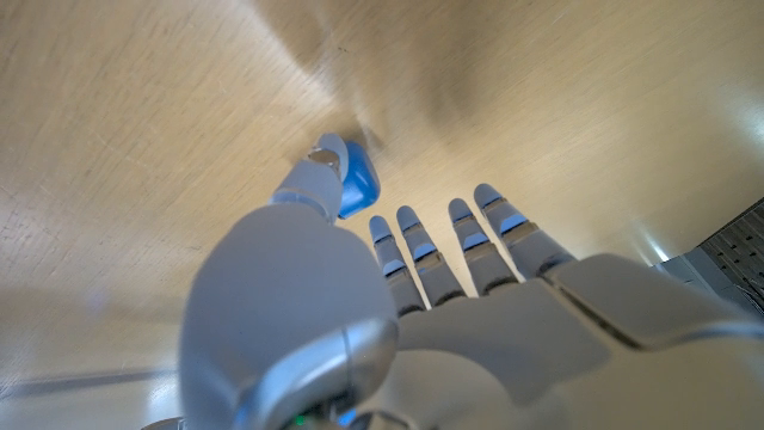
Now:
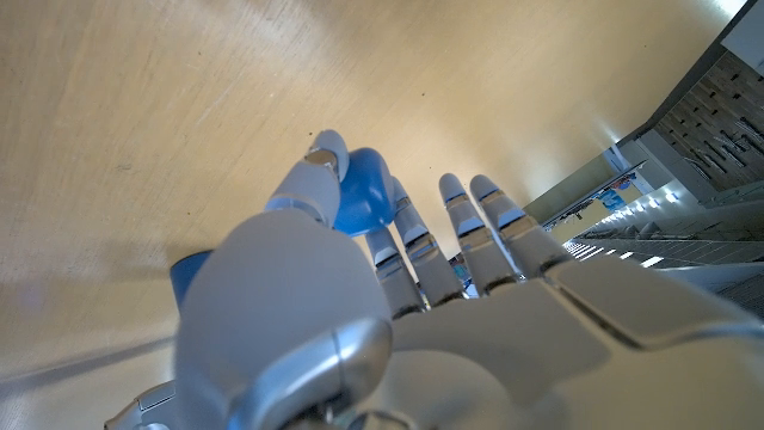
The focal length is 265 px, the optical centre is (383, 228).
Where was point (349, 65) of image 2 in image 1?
[395, 194]
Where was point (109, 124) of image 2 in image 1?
[190, 217]
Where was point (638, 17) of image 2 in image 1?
[676, 176]
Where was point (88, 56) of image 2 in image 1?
[194, 177]
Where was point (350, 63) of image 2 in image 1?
[396, 193]
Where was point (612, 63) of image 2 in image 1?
[650, 206]
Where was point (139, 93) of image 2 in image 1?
[220, 200]
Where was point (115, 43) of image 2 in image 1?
[216, 171]
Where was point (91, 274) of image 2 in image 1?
[129, 311]
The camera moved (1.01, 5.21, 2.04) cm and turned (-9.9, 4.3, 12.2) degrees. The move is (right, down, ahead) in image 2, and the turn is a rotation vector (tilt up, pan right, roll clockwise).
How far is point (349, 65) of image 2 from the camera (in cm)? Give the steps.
Match in image 1: (395, 194)
Lens distortion: small, but non-square pixels can throw off triangulation
Depth by eye ≈ 21.6 cm
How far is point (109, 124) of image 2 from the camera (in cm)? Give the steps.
Match in image 1: (190, 217)
Lens distortion: small, but non-square pixels can throw off triangulation
Depth by eye ≈ 16.9 cm
